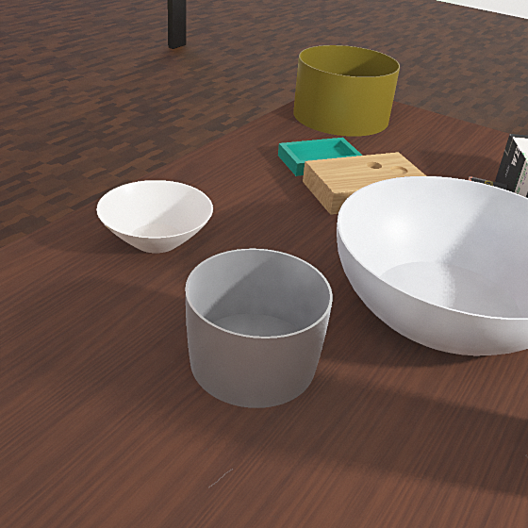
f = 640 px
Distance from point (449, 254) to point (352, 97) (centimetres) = 31.7
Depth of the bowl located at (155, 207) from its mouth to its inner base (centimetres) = 3.5
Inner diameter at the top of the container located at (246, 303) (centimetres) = 10.5
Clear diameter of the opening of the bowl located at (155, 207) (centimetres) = 11.0
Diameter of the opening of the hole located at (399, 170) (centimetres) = 2.1
